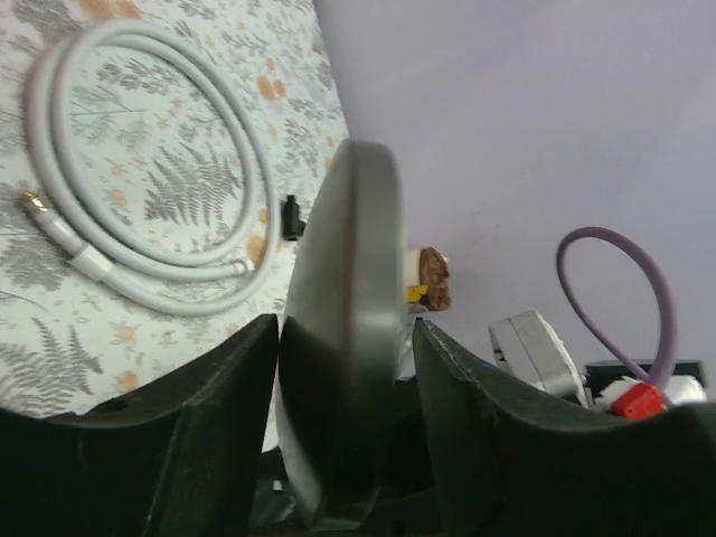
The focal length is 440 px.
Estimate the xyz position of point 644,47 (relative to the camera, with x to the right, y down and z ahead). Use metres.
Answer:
(0.460, -0.350, 0.674)

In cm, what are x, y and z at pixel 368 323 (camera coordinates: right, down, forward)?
(0.5, 1.3, 10.8)

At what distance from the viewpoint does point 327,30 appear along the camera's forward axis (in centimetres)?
89.4

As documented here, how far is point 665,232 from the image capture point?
2.345ft

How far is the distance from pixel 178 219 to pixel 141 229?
48mm

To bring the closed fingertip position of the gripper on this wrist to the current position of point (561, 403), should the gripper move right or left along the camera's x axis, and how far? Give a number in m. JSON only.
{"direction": "right", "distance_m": 0.039}

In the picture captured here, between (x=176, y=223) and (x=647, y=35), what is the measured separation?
74.5 cm

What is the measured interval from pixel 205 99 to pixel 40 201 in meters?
0.263

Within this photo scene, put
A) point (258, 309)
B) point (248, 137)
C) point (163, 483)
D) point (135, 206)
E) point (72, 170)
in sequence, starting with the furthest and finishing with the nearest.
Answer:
1. point (248, 137)
2. point (258, 309)
3. point (135, 206)
4. point (72, 170)
5. point (163, 483)

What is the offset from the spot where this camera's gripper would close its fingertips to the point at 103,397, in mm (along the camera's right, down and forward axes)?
(-208, 89, 221)

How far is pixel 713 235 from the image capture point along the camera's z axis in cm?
68.7

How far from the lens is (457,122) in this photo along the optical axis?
0.823m

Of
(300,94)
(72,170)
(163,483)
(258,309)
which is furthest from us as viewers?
(300,94)

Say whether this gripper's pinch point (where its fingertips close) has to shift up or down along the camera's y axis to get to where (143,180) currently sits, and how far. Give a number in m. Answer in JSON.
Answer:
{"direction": "up", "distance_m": 0.112}

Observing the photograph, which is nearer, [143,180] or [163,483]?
[163,483]

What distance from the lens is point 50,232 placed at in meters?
0.350

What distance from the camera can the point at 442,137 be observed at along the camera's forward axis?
0.841m

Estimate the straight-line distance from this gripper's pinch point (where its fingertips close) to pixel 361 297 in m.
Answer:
0.041

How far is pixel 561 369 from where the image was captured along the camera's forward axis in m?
0.177

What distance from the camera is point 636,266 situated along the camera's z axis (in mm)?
747

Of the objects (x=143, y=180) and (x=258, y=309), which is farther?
(x=258, y=309)

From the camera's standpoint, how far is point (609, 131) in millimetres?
718

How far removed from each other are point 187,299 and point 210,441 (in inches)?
16.33

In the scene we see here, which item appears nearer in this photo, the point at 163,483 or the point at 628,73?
the point at 163,483

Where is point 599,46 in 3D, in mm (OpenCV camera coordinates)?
(403, -365, 700)

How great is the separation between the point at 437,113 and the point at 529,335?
729 mm

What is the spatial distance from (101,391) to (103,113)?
10.28 inches
